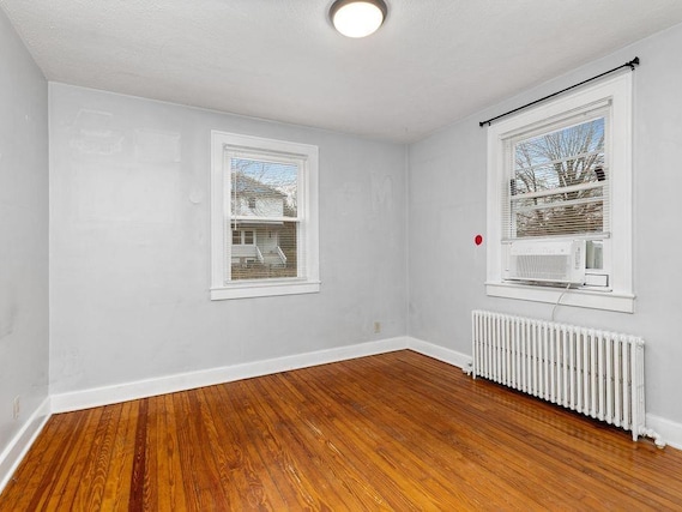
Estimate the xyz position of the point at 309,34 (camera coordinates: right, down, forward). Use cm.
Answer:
(-20, -143, 225)

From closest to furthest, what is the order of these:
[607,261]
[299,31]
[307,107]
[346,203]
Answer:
[299,31]
[607,261]
[307,107]
[346,203]

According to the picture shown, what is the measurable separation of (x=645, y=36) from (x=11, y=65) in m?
4.08

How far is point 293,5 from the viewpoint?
1983mm

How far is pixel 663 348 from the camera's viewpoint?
7.68 ft

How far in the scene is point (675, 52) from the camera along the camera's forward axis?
2.27 meters

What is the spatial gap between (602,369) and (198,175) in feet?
12.2

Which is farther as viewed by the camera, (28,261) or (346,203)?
(346,203)

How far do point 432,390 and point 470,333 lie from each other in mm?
836

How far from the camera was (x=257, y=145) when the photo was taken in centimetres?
364

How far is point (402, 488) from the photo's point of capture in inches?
74.2

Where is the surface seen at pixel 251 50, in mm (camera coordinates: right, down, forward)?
(-628, -1429, 2428)

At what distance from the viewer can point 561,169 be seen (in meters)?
3.00

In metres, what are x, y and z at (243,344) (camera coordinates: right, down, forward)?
(-1.00, 0.92, 3.59)

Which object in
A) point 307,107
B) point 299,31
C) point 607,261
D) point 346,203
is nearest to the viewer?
point 299,31

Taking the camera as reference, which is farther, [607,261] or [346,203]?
[346,203]

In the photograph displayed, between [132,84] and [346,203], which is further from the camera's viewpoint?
[346,203]

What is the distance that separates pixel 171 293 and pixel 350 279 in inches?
77.7

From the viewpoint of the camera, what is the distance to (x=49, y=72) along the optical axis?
2659 millimetres

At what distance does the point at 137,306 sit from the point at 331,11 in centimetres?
279

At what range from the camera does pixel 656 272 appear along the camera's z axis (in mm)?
2375

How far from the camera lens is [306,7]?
200 centimetres

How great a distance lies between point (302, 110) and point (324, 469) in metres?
3.07
